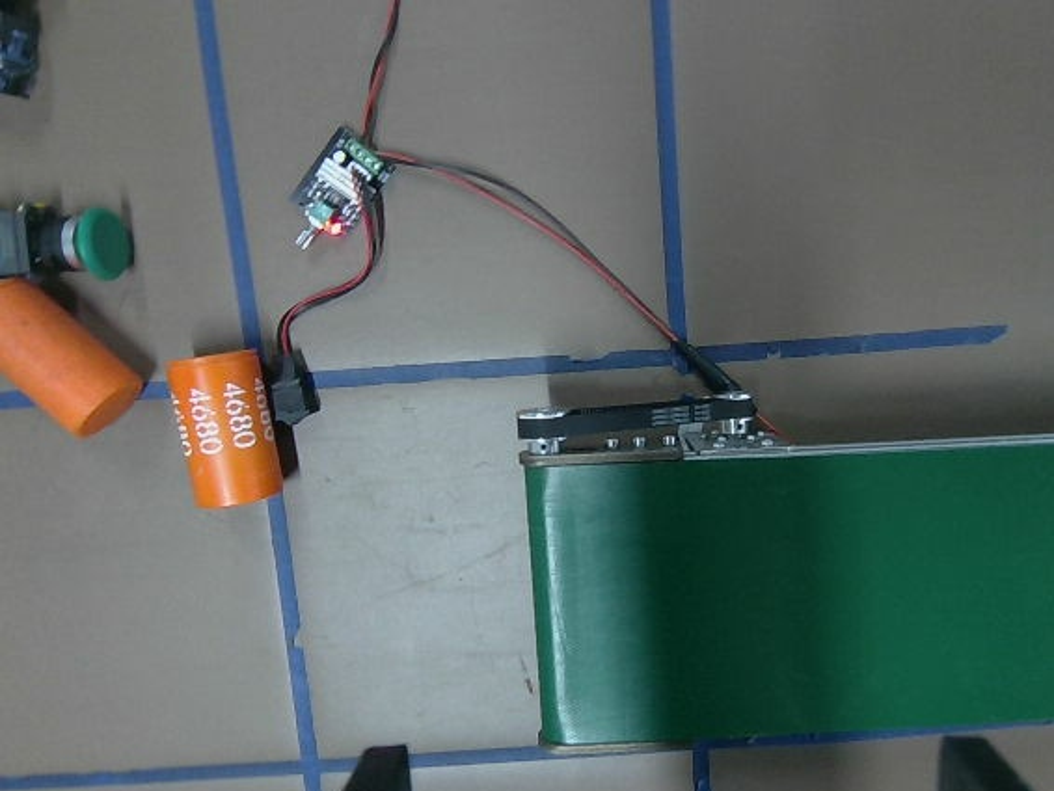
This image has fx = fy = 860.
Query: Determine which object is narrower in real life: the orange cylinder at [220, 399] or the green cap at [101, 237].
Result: the green cap
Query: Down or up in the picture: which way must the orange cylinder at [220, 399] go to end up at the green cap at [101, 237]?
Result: up
